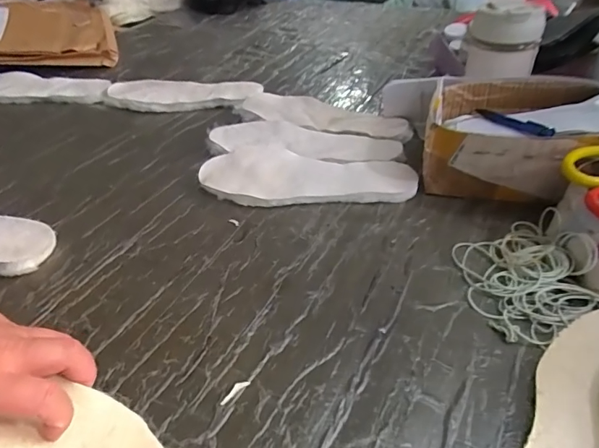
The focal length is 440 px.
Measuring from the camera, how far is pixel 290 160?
561mm

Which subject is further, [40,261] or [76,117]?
[76,117]

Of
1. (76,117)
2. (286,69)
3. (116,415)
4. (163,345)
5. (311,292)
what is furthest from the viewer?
(286,69)

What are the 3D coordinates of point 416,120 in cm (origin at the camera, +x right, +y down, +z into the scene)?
(17.0, -15.1, 64.4)

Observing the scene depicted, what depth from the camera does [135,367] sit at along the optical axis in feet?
1.190

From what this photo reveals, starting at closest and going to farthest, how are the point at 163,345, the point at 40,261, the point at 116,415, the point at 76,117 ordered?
the point at 116,415 → the point at 163,345 → the point at 40,261 → the point at 76,117

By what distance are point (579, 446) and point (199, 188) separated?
44.7cm

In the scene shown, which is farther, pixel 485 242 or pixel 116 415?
pixel 485 242

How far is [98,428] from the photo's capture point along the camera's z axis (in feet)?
0.970

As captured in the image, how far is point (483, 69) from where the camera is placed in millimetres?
595

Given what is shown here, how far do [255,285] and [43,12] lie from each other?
0.948m

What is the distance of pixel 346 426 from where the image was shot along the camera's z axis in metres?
0.314

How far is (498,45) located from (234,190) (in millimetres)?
371

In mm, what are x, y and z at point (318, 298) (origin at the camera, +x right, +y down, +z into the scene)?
(18, 69, 409)

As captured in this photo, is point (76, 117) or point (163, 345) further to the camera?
point (76, 117)

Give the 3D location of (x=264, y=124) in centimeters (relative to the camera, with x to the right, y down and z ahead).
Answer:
(-5.1, -14.4, 63.9)

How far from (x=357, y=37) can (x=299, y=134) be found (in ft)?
1.475

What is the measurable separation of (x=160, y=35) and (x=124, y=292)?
0.819 m

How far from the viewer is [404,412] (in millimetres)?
318

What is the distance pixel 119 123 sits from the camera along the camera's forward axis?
2.315 ft

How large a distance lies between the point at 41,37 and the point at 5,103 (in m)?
0.305

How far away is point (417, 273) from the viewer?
0.425m

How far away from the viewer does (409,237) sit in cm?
46.9
